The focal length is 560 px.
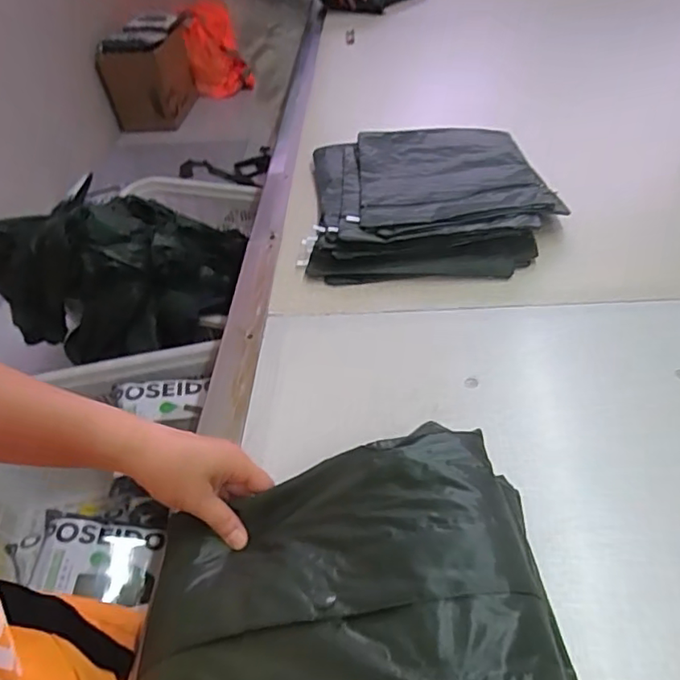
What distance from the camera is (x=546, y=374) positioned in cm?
58.5

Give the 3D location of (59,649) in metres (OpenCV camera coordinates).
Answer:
(-0.192, 0.213, 0.397)

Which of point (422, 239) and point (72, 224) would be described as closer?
point (422, 239)

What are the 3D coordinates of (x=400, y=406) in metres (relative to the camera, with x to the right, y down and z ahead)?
(0.066, 0.072, 0.606)

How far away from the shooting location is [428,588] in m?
0.34

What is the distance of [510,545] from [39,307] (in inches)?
54.11

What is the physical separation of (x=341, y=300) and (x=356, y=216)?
0.506 ft

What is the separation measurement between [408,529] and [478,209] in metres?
0.52

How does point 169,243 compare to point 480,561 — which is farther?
point 169,243

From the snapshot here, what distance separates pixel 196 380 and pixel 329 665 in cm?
98.9

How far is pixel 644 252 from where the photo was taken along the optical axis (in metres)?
0.73

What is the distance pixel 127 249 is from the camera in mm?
1311

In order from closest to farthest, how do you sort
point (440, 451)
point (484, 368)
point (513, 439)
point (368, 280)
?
point (440, 451) < point (513, 439) < point (484, 368) < point (368, 280)

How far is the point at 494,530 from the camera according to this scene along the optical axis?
1.212 feet

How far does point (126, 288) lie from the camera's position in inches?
52.59

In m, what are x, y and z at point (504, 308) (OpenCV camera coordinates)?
(0.201, -0.038, 0.680)

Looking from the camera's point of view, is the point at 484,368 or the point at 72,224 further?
the point at 72,224

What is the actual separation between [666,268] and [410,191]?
37.3 cm

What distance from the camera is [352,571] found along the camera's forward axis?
0.37 metres

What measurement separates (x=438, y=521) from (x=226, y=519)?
0.17 meters

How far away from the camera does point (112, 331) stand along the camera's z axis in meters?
1.41

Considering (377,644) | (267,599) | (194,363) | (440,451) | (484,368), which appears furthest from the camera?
(194,363)

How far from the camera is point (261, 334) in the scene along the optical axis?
2.236ft
